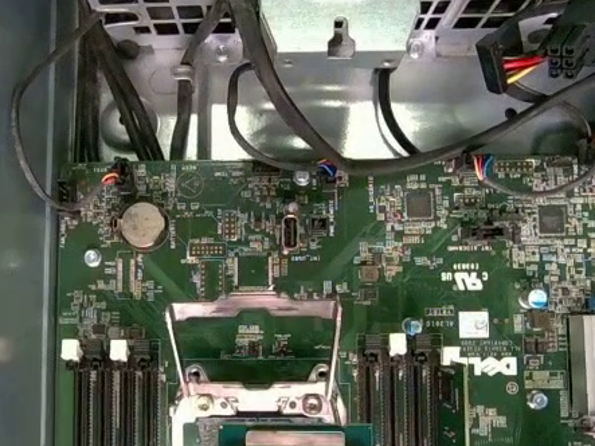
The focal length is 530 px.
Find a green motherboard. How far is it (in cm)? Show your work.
Location: (445, 284)
Endpoints: (62, 356), (570, 361)
Apparent size = √((570 − 62)² + (361 − 356)²) = 508 px
True size ≈ 21.7 cm
Depth = focal length × true size / apparent size = 530 × 21.7 / 508 = 22.6 cm
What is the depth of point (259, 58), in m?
0.170
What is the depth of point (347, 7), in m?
0.160
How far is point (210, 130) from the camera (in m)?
0.257
